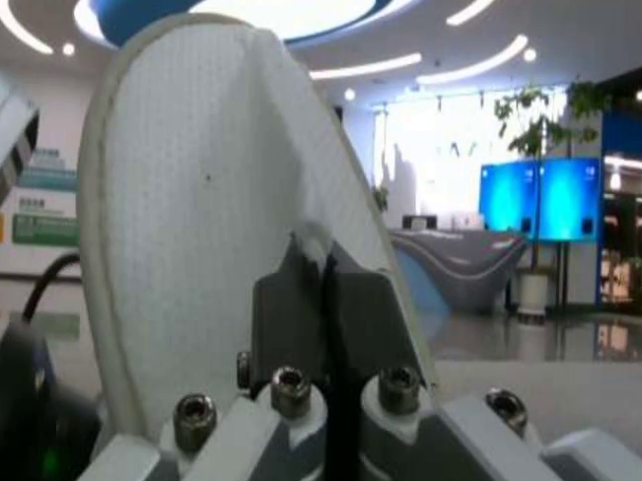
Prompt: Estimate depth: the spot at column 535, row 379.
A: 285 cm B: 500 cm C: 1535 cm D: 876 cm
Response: A: 285 cm

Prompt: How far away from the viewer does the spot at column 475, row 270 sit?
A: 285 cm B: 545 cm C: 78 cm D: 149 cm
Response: B: 545 cm

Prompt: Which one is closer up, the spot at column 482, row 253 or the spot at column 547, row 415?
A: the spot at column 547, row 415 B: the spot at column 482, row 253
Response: A: the spot at column 547, row 415

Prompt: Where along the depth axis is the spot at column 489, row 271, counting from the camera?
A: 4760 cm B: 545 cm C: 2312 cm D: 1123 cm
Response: B: 545 cm

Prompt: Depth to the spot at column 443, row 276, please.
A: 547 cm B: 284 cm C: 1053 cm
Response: A: 547 cm

